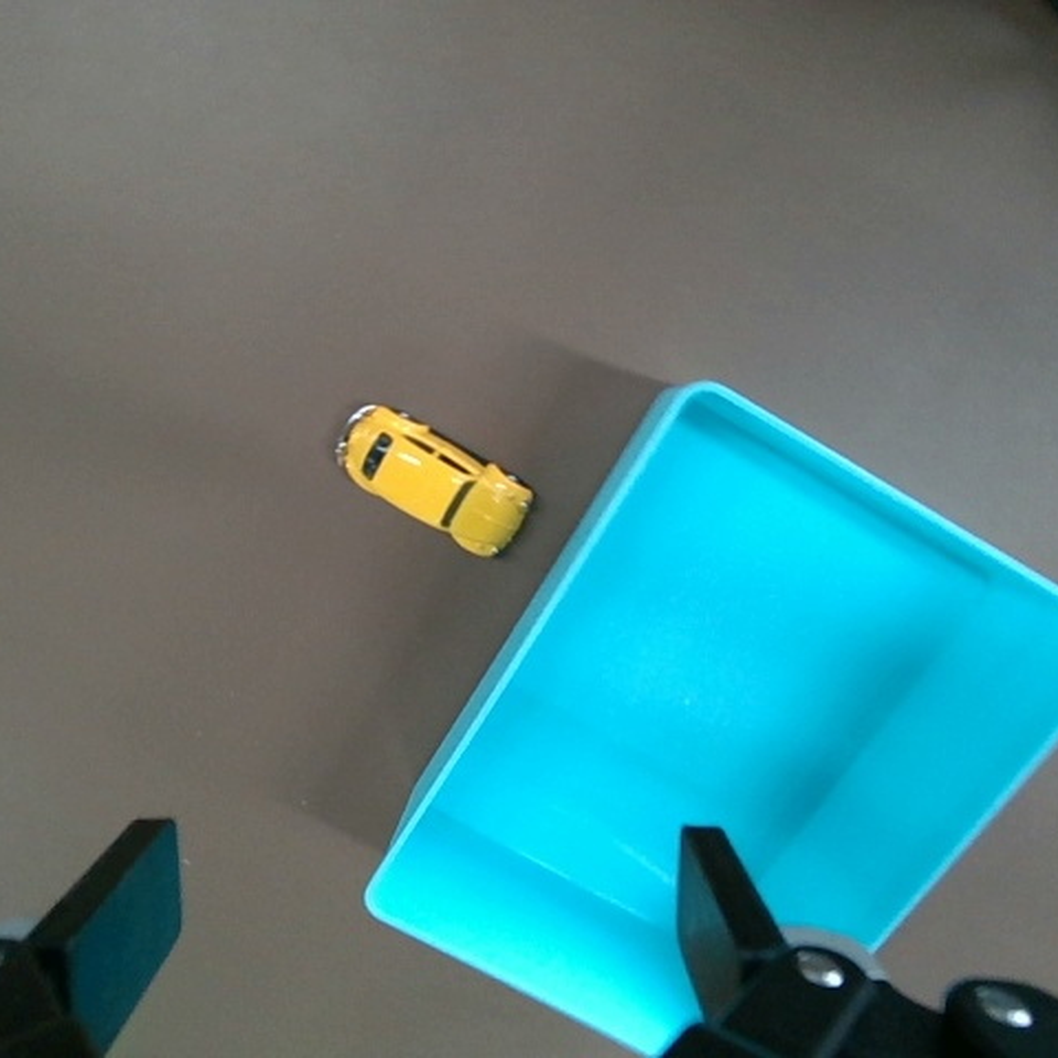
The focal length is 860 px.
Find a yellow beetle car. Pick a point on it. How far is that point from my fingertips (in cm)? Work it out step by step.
Where the fingertips would meet: pixel (436, 843), depth ≈ 16.4 cm
Yellow beetle car: pixel (391, 452), depth ≈ 45.2 cm
Forward = object depth - fingertip depth = 45.2 - 16.4 = 28.8 cm
Right of the fingertips ≈ -4.3 cm
Down from the fingertips ≈ -10.2 cm
Distance = √(forward² + right² + down²) = √(28.8² + (-4.3)² + (-10.2)²) = 30.9 cm
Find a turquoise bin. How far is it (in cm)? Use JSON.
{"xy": [768, 651], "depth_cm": 49.6}
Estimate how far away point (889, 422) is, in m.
0.462
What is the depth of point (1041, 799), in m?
0.512
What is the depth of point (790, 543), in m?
0.480
